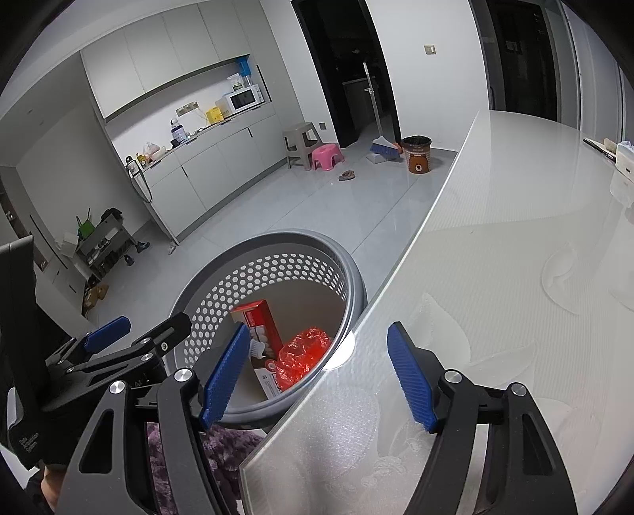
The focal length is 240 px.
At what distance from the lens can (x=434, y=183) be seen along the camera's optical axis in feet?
5.355

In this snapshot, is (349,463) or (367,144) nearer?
(349,463)

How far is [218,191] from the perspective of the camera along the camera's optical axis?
2257 millimetres

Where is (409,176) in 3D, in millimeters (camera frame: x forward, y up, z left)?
(1780, 761, -739)

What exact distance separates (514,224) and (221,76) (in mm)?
3000

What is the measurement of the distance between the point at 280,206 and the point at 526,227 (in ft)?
6.337

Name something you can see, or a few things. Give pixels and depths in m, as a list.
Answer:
- grey perforated basket (277, 238): 0.348 m
- white table (515, 238): 0.190 m
- red-and-white toothpaste box (258, 315): 0.360 m
- crumpled red plastic bag (303, 355): 0.331 m

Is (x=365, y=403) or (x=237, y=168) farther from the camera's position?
(x=237, y=168)

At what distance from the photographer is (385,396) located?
0.140 m

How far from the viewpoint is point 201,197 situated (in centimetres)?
214.5

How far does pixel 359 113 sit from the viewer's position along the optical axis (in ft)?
8.767

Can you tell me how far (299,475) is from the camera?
0.114 m

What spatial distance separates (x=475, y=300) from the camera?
16.4 cm

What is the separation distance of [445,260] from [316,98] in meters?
2.881

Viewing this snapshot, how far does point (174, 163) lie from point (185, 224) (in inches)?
24.47

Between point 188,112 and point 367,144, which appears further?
point 367,144

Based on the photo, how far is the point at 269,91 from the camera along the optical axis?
2.161 m

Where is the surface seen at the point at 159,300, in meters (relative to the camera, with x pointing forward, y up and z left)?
(1.595, -0.231, 1.237)
